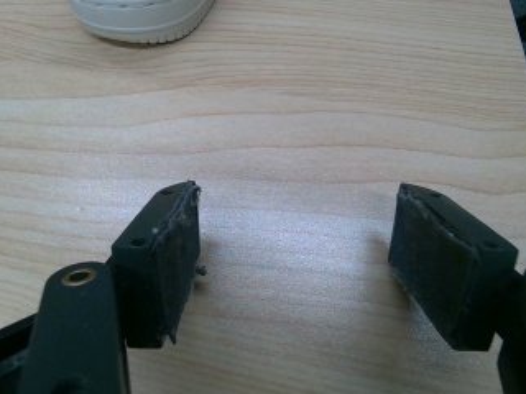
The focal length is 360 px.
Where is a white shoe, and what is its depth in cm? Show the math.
Pixel: (133, 20)
Edge pixels: (81, 21), (201, 21)
Size in pixels = 201 − 81 = 120 px
True size ≈ 4.8 cm
Distance = focal length × true size ÷ size in pixels = 360 × 4.8 ÷ 120 = 14.4 cm
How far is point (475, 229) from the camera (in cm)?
6.8
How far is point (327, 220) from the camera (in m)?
0.11
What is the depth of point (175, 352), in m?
0.09
